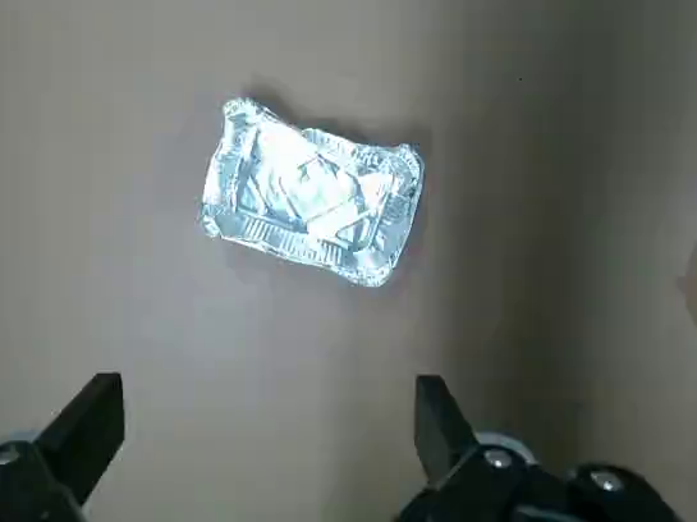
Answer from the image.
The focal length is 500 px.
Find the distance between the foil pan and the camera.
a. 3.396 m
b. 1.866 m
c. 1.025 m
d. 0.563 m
d
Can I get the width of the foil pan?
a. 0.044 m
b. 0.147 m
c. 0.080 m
b
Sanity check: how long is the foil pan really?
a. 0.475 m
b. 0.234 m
b
